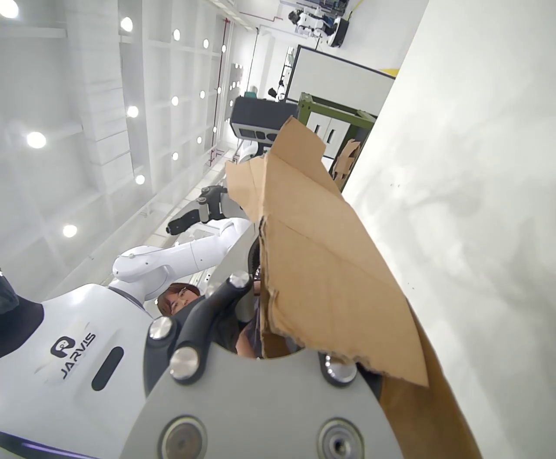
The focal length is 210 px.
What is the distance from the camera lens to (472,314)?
0.575ft

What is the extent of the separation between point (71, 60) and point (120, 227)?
3226 millimetres

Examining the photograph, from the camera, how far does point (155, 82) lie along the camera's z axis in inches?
181.54

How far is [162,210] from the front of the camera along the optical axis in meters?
5.79

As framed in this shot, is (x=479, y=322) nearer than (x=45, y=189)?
Yes

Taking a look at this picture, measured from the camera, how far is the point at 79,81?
11.259ft

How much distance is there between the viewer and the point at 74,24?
9.685ft

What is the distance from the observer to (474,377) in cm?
15.7

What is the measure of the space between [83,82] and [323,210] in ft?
17.60

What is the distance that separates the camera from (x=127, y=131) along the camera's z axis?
4541 millimetres

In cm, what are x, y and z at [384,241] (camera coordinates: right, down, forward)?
(19.3, 3.1, 33.9)

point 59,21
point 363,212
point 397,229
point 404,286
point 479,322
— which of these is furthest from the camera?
point 59,21

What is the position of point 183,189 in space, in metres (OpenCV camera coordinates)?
(-2.682, -1.034, 6.420)

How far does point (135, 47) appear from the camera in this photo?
3.95 meters

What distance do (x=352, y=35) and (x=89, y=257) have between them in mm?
6305

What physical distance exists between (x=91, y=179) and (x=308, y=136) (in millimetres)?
5617

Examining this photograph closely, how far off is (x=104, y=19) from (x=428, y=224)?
5.77 meters

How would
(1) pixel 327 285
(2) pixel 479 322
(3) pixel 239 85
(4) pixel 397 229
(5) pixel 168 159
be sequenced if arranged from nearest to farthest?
(1) pixel 327 285, (2) pixel 479 322, (4) pixel 397 229, (5) pixel 168 159, (3) pixel 239 85

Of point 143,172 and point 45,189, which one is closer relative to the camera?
point 45,189

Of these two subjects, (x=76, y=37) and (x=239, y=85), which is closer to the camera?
(x=76, y=37)

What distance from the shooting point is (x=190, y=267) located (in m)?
0.56

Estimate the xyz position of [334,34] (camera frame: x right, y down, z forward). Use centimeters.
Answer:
(110.8, -318.2, 327.9)

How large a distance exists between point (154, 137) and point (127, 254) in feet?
18.52
